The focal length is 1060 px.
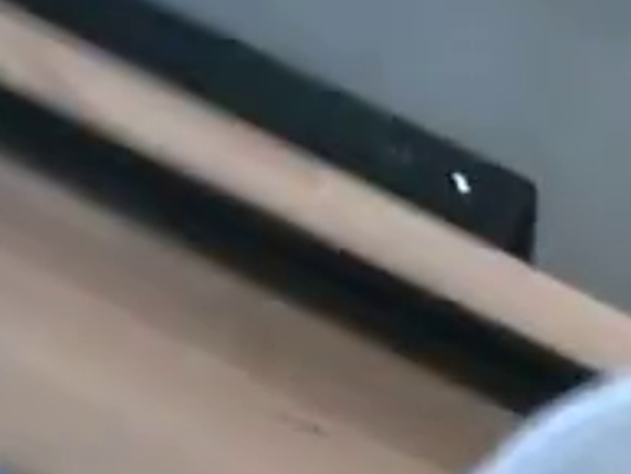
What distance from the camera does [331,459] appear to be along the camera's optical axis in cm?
32.6

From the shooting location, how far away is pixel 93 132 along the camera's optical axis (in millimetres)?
368

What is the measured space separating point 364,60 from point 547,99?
0.755 feet

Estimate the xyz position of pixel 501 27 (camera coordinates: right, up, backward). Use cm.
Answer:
(23.5, 26.4, -136.2)

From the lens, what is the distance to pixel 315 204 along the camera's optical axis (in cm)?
34.7

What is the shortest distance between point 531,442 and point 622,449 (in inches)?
0.82

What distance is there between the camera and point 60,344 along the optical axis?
0.355 metres

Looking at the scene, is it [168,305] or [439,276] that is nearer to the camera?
[439,276]

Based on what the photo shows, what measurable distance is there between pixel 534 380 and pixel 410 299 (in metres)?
0.045

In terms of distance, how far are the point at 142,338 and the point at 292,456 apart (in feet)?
0.197

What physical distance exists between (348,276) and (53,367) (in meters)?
0.093

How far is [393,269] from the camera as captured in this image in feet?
1.091

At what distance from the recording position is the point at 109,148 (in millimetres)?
366

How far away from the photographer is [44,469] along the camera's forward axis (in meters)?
0.342

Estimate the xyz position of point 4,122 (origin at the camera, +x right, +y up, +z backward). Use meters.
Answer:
(-0.092, 0.034, -0.378)

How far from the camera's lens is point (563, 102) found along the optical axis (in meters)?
1.310

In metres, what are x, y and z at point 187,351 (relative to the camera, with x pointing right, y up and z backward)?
(-0.037, -0.036, -0.347)

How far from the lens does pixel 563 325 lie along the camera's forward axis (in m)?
0.318

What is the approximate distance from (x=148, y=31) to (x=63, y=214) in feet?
1.553
